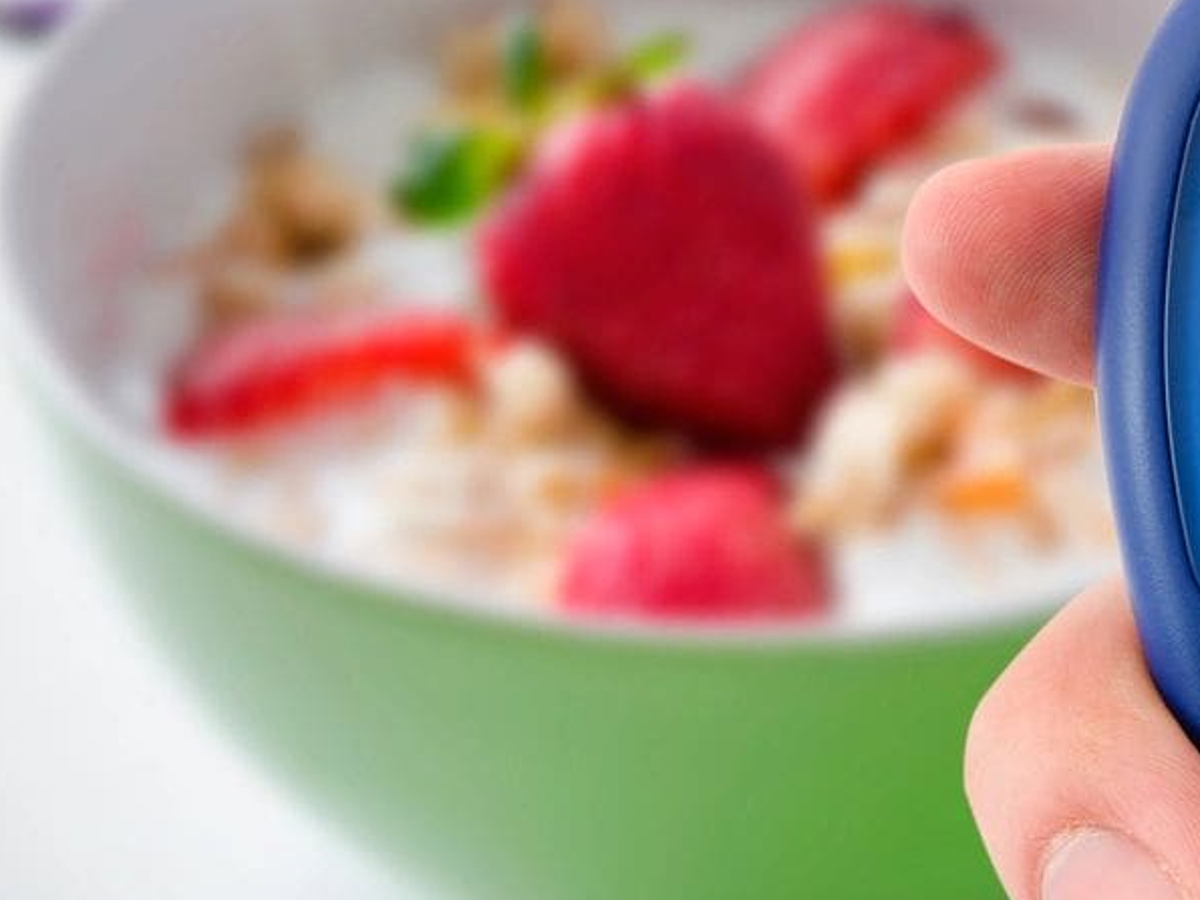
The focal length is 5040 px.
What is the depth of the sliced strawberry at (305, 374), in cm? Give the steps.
Endpoints: (162, 406), (482, 328)
Physical span ≈ 3.1 cm
Apparent span = √((482 - 162)² + (406 - 328)²) = 329 px
Distance = focal length · physical span / apparent span = 5040 · 3.1 / 329 = 47.5 cm
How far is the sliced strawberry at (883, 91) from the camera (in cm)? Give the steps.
Endpoints: (784, 155), (967, 16)
Physical span ≈ 2.3 cm
Apparent span = √((967 - 784)² + (155 - 16)²) = 230 px
Distance = focal length · physical span / apparent span = 5040 · 2.3 / 230 = 50.4 cm
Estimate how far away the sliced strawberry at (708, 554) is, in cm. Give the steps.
Endpoints: (555, 574), (829, 574)
Physical span ≈ 2.4 cm
Apparent span = 829 - 555 = 274 px
Distance = focal length · physical span / apparent span = 5040 · 2.4 / 274 = 44.1 cm
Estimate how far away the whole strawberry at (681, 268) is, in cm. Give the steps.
Endpoints: (692, 86), (692, 443)
Physical span ≈ 3.3 cm
Apparent span = 443 - 86 = 357 px
Distance = focal length · physical span / apparent span = 5040 · 3.3 / 357 = 46.6 cm
